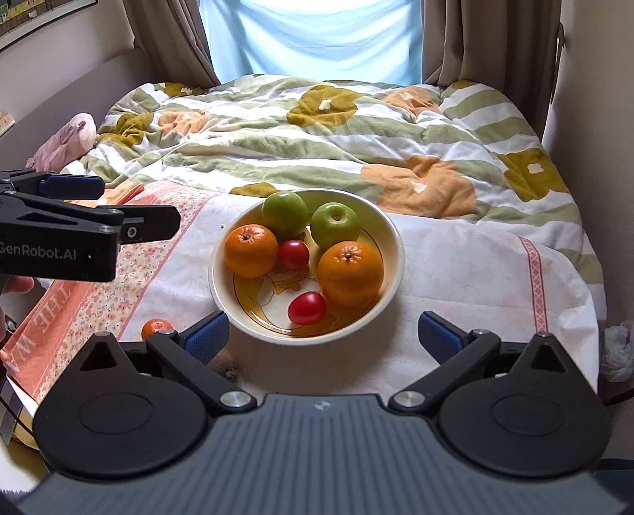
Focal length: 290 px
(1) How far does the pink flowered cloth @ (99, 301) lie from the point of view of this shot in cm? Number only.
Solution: 31.7
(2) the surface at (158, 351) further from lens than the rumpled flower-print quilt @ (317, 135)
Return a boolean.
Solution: False
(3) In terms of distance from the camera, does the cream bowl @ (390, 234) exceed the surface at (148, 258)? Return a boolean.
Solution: False
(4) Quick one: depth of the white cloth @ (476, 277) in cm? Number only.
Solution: 29.4
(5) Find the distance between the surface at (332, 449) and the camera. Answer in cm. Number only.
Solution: 4.3
